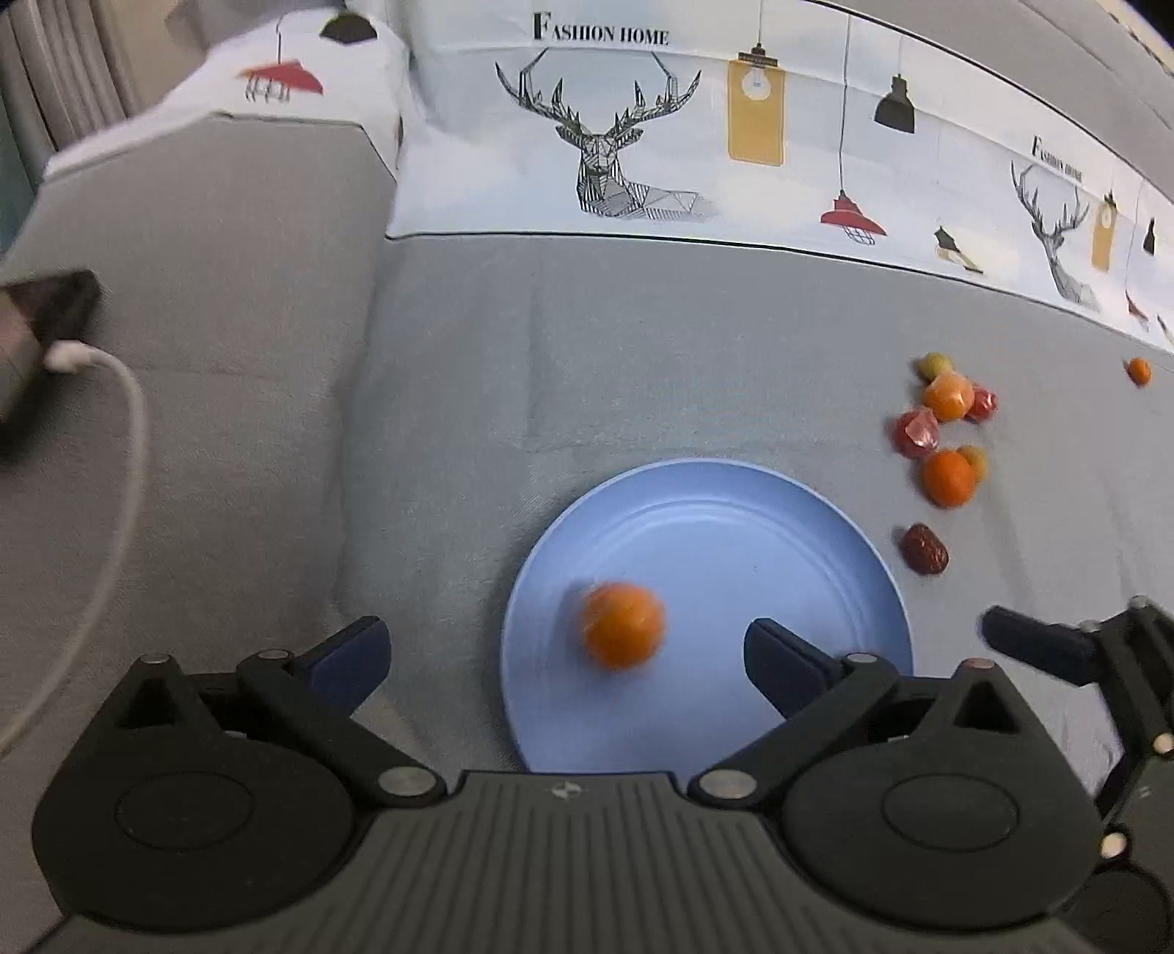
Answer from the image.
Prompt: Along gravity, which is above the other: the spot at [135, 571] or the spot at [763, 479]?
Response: The spot at [135, 571].

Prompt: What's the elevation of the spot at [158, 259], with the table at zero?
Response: ~5.8in.

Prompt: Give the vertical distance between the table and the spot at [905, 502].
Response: ~0.0in.

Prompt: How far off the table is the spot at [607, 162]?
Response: ~0.7in.

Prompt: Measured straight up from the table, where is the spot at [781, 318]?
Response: ~0.0in.

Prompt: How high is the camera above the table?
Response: ~9.9in.

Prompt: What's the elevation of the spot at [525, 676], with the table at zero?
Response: ~0.7in.

